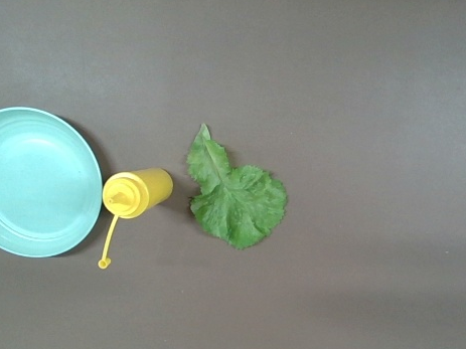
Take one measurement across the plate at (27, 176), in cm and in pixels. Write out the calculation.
True size ≈ 19.8 cm
Edges: (27, 108), (27, 255)
Size in the image = 255 − 108 = 147 px
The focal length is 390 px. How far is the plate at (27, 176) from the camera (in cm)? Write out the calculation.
Distance from the camera = focal length × true size ÷ size in the image = 390 × 19.8 ÷ 147 = 52.5 cm
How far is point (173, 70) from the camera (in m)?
0.50
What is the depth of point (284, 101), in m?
0.51
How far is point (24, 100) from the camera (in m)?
0.51
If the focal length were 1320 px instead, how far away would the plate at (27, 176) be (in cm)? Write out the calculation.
Distance from the camera = focal length × true size ÷ size in the image = 1320 × 19.8 ÷ 147 = 177.8 cm
